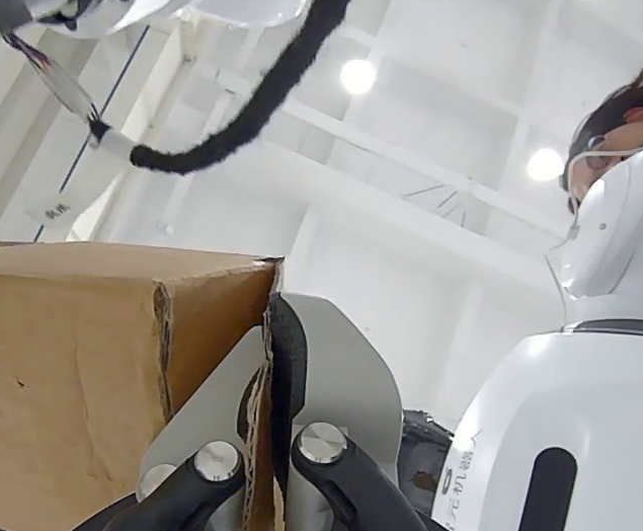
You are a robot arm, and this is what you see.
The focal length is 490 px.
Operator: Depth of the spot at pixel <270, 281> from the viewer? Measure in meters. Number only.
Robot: 0.14
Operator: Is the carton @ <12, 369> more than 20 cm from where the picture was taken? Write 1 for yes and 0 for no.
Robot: 0
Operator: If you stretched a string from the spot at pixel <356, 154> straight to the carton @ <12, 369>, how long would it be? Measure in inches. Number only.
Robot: 147
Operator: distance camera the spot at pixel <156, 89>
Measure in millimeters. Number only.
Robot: 3430
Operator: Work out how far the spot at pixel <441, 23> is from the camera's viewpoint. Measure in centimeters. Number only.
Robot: 395
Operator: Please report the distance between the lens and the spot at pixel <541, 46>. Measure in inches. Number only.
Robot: 153
